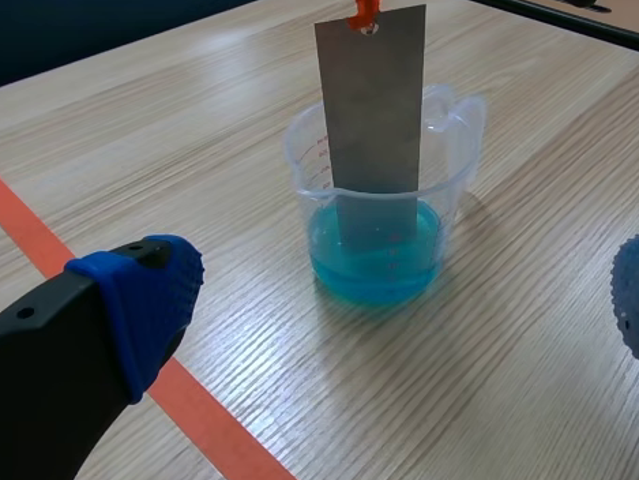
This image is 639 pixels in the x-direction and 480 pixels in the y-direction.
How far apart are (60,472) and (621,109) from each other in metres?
0.481

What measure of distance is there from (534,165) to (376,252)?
0.184m

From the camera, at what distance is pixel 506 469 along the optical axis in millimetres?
224

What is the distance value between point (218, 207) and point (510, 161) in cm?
21.1

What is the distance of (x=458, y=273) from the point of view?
0.308 metres

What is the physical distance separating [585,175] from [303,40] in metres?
0.316

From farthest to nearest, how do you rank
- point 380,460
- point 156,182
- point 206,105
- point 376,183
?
point 206,105 → point 156,182 → point 376,183 → point 380,460

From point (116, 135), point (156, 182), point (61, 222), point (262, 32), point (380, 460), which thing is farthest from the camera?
point (262, 32)

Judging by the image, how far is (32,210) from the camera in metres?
0.366

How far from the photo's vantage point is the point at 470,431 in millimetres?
237

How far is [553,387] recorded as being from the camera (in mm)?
250

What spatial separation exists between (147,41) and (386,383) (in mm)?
455

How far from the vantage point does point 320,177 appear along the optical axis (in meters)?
0.304

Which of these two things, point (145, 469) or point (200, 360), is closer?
point (145, 469)

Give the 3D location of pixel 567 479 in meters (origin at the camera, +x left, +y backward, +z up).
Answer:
(-0.106, -0.219, -0.102)

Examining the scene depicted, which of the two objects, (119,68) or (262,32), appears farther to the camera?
(262,32)

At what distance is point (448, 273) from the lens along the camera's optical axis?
30.8 cm

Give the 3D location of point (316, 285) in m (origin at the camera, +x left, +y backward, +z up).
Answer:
(0.001, -0.306, -0.026)

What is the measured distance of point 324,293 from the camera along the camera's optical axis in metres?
0.301

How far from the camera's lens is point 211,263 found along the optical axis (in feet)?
1.061

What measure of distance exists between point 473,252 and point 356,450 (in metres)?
0.142

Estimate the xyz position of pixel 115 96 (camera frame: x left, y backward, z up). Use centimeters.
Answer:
(17.6, -47.6, 12.5)

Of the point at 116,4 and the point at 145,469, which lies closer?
the point at 145,469
